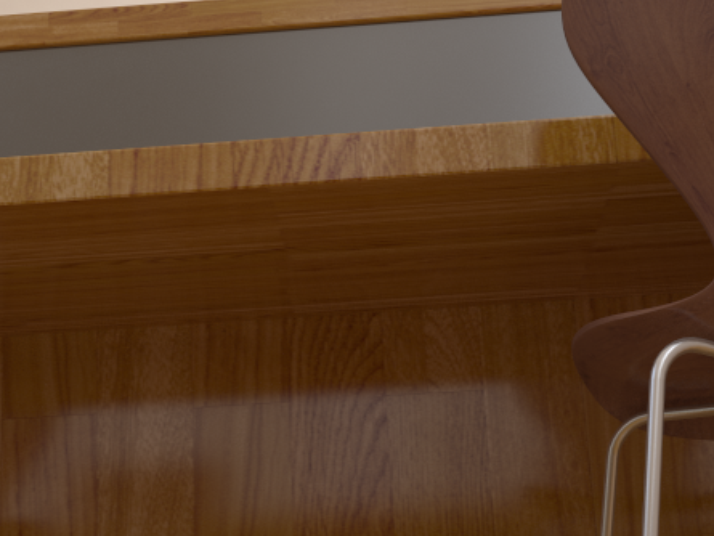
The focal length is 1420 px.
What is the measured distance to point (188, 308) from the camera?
1.68 meters

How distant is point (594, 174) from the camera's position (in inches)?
52.3

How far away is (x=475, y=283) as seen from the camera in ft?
5.39

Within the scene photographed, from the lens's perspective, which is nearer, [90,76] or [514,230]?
[514,230]

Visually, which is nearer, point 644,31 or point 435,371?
point 644,31

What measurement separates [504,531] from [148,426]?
1.46 ft

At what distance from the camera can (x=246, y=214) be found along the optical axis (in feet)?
4.54

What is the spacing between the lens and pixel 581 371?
1.33m

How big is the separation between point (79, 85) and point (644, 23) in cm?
97

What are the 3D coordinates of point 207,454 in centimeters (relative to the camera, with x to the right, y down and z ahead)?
(-18, 22, 170)

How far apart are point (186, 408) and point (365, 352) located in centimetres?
23

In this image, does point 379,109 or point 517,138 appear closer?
point 517,138

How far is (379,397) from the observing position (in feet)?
5.62

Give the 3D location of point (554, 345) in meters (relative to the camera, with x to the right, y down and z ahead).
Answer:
(0.24, 0.09, 1.72)

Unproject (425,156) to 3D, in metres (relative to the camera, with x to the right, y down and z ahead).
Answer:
(0.06, -0.10, 1.32)

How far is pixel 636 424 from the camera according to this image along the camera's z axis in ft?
4.47

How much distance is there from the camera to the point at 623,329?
1165mm

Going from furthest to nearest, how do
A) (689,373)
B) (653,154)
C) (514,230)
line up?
(514,230)
(689,373)
(653,154)

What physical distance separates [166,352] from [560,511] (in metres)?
0.51

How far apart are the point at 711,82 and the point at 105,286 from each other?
2.41ft

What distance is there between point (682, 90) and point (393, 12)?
2.67 ft

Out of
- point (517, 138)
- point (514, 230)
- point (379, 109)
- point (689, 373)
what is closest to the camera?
point (689, 373)

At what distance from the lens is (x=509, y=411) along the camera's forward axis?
170 cm
